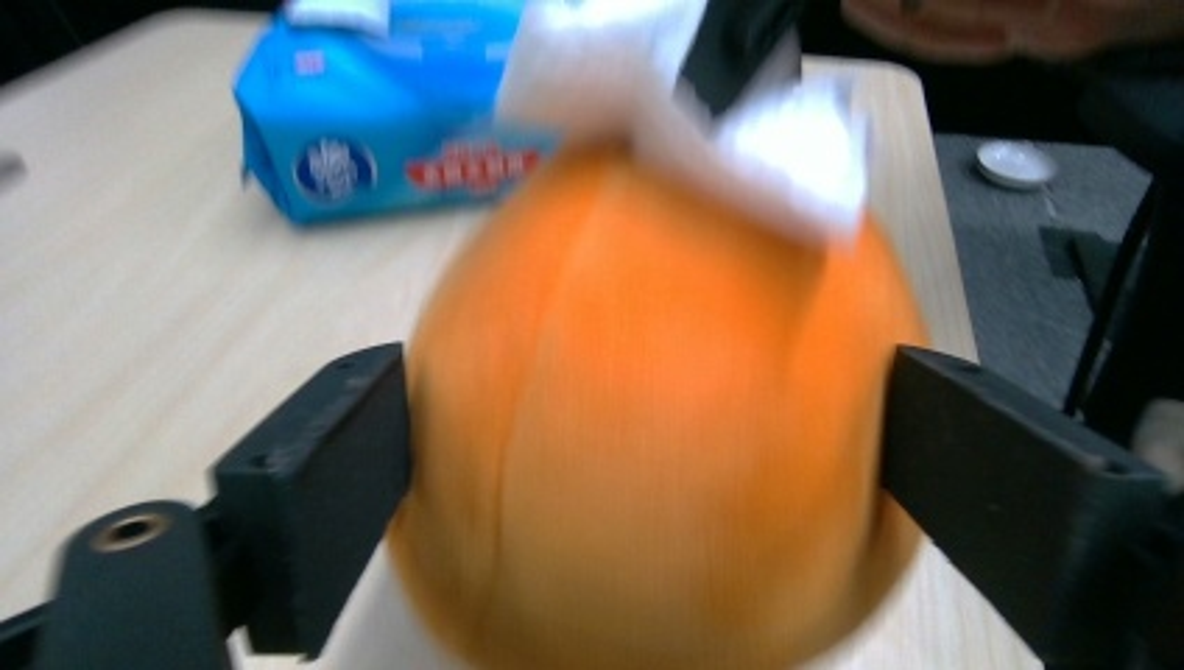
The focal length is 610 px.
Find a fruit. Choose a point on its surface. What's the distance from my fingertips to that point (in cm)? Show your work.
Where the fingertips would meet: at (646, 370), depth ≈ 11.2 cm
Fruit: at (643, 420), depth ≈ 9.2 cm
Forward = object depth − fingertip depth = 9.2 − 11.2 = -2.0 cm
Right of the fingertips ≈ -0.2 cm
Down from the fingertips ≈ 0.6 cm
Distance = √(forward² + right² + down²) = √((-2.0)² + (-0.2)² + 0.6²) = 2.1 cm
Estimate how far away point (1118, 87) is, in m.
0.276
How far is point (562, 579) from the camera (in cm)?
8.0
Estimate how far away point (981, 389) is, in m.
0.077
